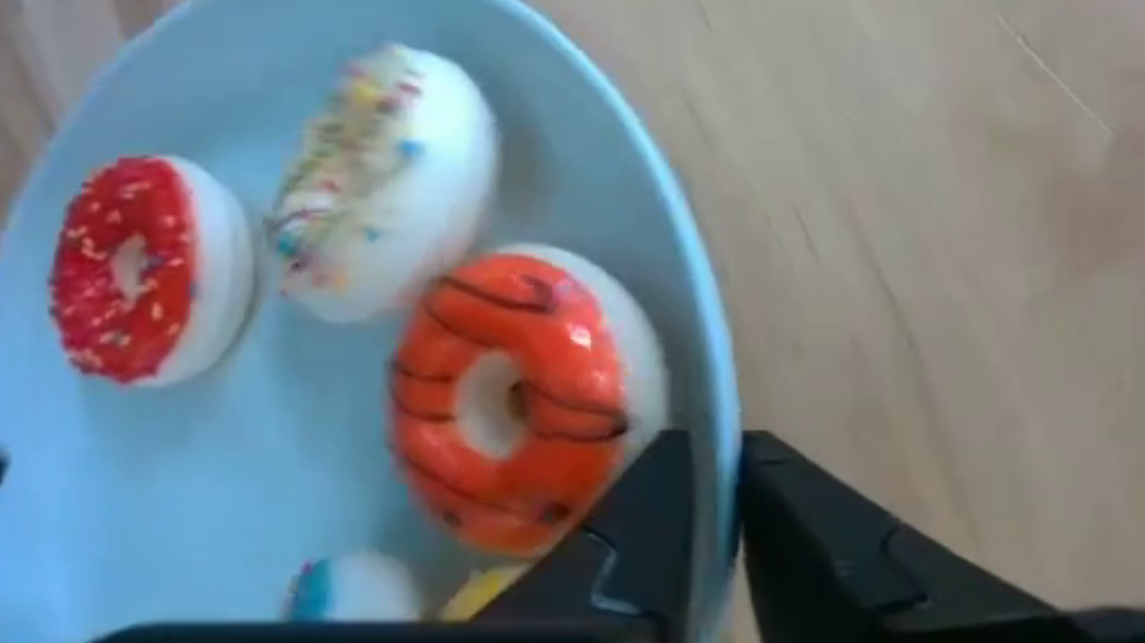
(1) Width of the mini red-iced donut at (150, 281) greater than 8 centimeters?
Solution: no
(2) Find the distance between the orange donut at (508, 313) and the camera. No need to be exact.
Solution: 11 centimeters
(3) Need depth of the light-blue plate from the camera. No need to be exact.
Solution: 16 centimeters
